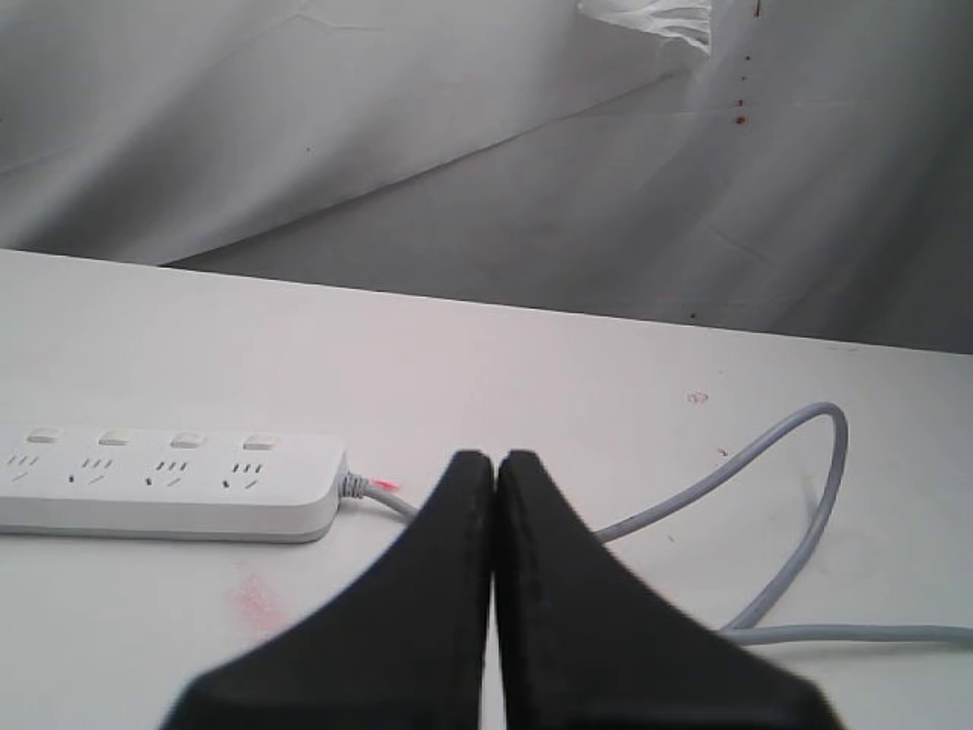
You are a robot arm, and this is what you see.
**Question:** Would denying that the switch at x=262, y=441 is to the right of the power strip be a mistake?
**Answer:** Yes.

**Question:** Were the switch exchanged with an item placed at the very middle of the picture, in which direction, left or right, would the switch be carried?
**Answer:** Right.

